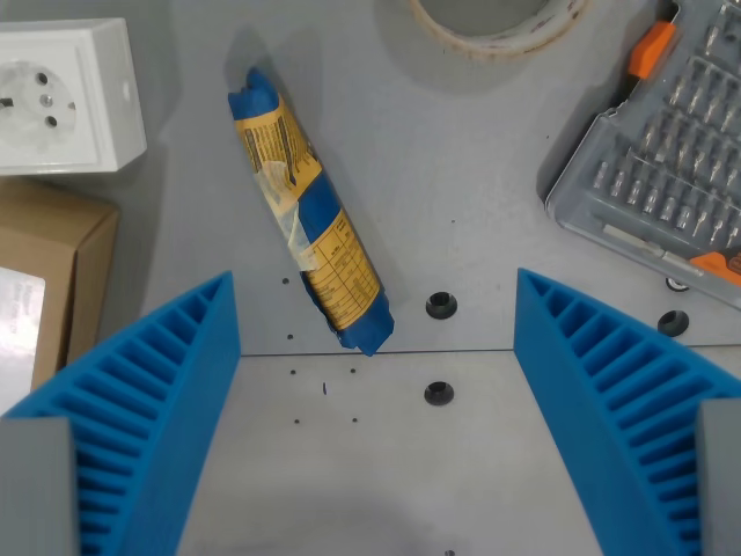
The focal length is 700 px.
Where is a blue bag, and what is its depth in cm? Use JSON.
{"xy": [307, 211], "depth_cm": 34.2}
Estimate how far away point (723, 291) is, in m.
0.379
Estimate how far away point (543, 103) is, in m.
0.352
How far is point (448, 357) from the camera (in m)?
0.415
